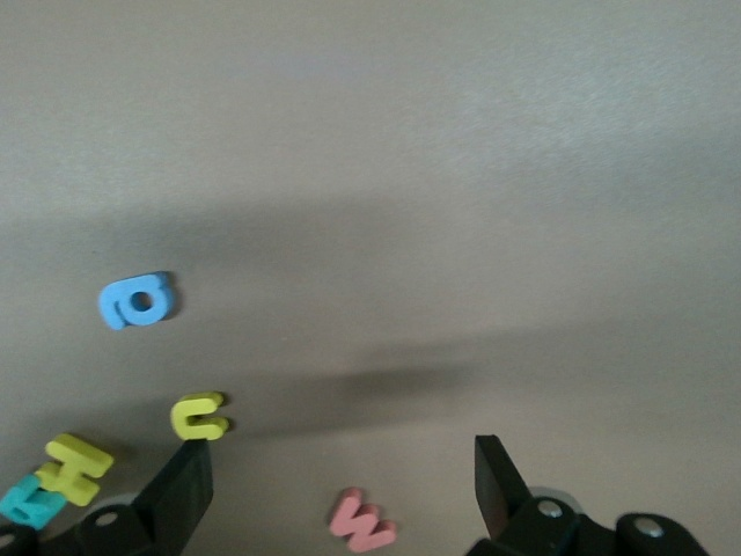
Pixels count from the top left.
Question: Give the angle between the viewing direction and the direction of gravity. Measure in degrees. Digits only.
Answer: 13

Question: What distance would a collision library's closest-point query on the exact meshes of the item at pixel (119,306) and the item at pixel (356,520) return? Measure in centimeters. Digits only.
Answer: 12.7

